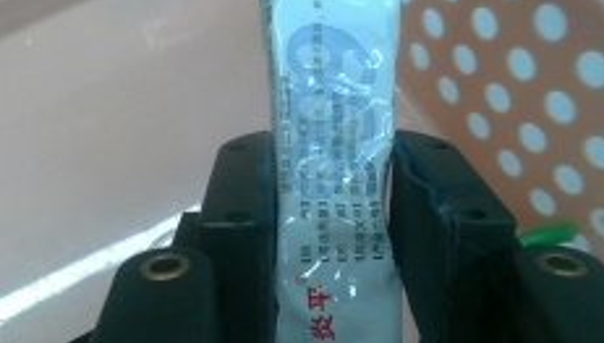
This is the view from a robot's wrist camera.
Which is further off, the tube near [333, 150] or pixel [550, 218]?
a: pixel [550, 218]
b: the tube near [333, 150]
a
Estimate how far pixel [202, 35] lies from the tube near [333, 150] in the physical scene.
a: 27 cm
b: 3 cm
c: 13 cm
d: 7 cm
c
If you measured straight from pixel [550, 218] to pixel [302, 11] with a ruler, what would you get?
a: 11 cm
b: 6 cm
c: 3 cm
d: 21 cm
a
